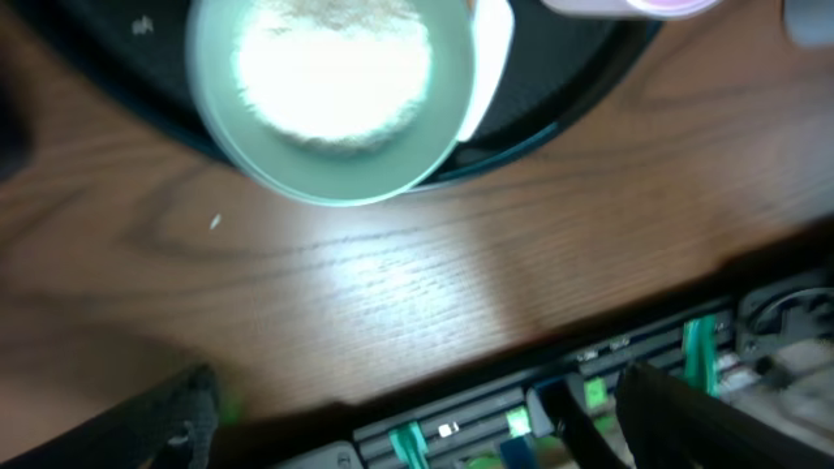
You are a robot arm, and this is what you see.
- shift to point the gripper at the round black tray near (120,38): 14 centimeters to the left, 7 centimeters up.
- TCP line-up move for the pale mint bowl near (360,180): 3 centimeters to the left, 0 centimeters up.
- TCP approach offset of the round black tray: 15 centimeters.
